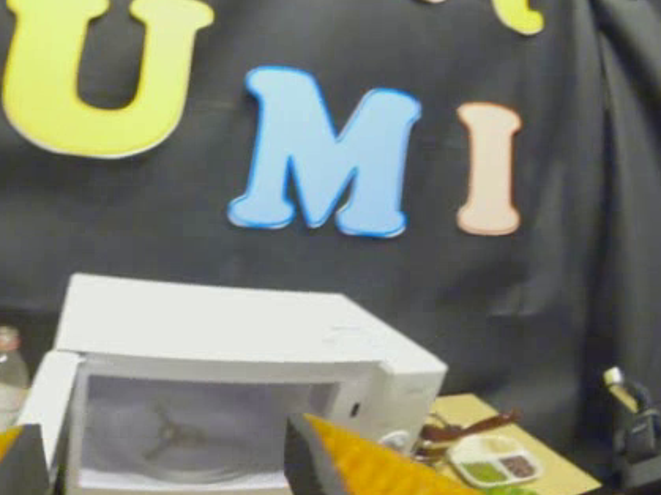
- Please estimate how far the spot at pixel 130,182 lies from the spot at pixel 463,257.
[A] 125.6 centimetres
[B] 71.2 centimetres
- B
- How far do you reckon the spot at pixel 534,204 is from the spot at pixel 554,385?
[A] 196.9 centimetres
[B] 55.2 centimetres
[C] 29.2 centimetres
[D] 104.3 centimetres
- B
- Is it the spot at pixel 463,257 or the spot at pixel 234,245 that's farther from the camera?
[A] the spot at pixel 463,257
[B] the spot at pixel 234,245
- A
- How far into the scene is the spot at pixel 534,204, counting from the camera?
[A] 116.7 centimetres
[B] 63.4 centimetres
- A
- What depth does the camera see the spot at pixel 554,385 at?
[A] 75.8 centimetres
[B] 125.4 centimetres
- B
- Estimate how far from the lens the spot at pixel 436,210 is.
[A] 103.7 centimetres
[B] 65.9 centimetres
- A
- How far from the camera would you say the spot at pixel 130,182 is?
[A] 75.3 centimetres
[B] 50.0 centimetres
[C] 33.1 centimetres
- A
- Where along the depth axis is the spot at pixel 448,142, counting from the camera?
[A] 102.8 centimetres
[B] 199.0 centimetres
[C] 53.1 centimetres
- A
